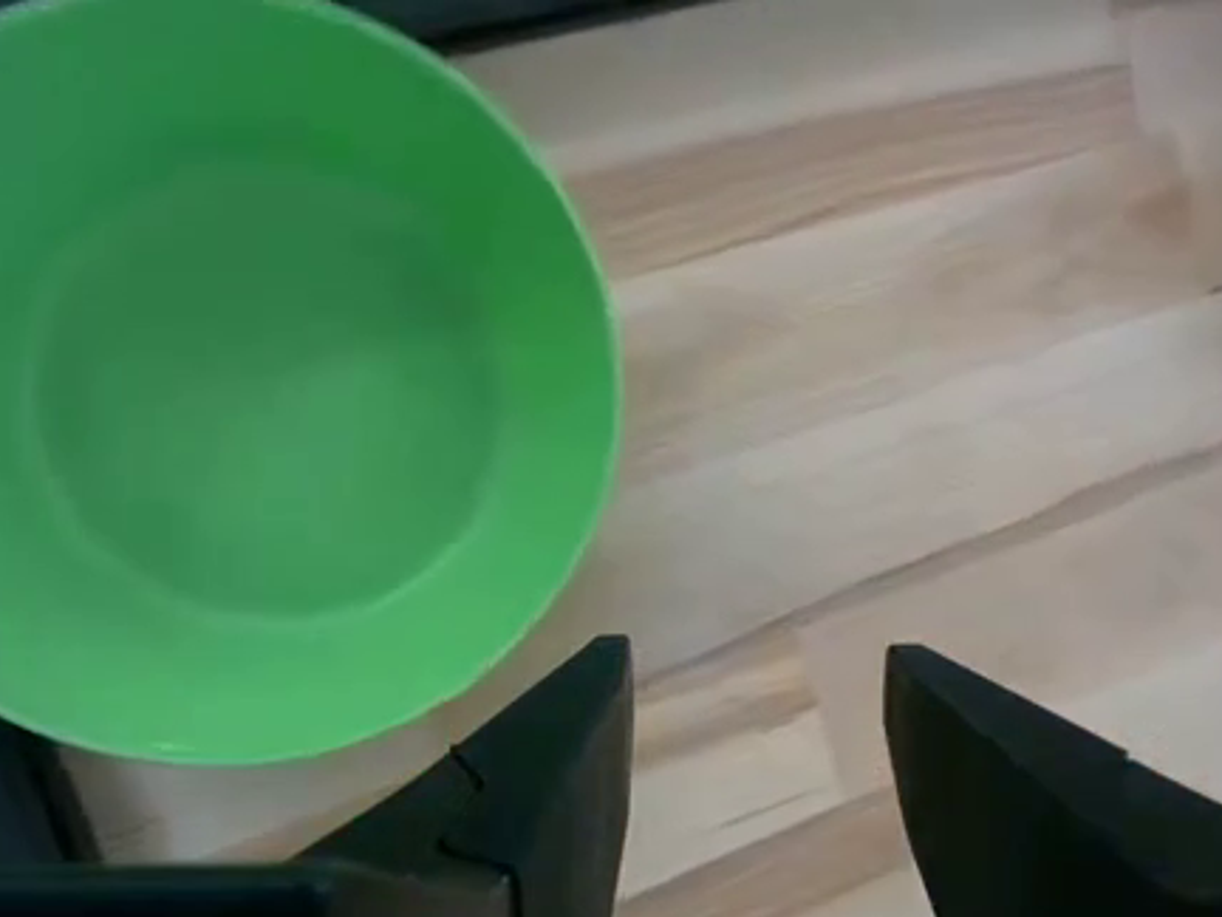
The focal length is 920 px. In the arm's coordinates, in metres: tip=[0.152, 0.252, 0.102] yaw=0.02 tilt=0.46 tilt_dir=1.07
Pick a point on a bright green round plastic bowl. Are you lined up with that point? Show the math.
Bright green round plastic bowl: pixel (196, 366)
Going straight down, the gripper lands at: (618, 625)
Offset right in the picture ~ -0.087 m
Offset up in the picture ~ 0.054 m
Picture right, in the arm's axes = (cos(yaw), sin(yaw)) = (cos(0.02), sin(0.02)) = (1.000, 0.020)
Picture up, in the arm's axes = (-sin(yaw), cos(yaw)) = (-0.020, 1.000)
Move = offset right * picture right + offset up * picture up = -0.087 * (1.000, 0.020) + 0.054 * (-0.020, 1.000) = (-0.088, 0.052) m
New position = tip + move = (0.152, 0.252) + (-0.088, 0.052) = (0.064, 0.304) m
Length of the move = sqrt((-0.088)**2 + 0.052**2) = 0.102 m
Lined up (within 0.02 m)? 0.102 >= 0.02, so no
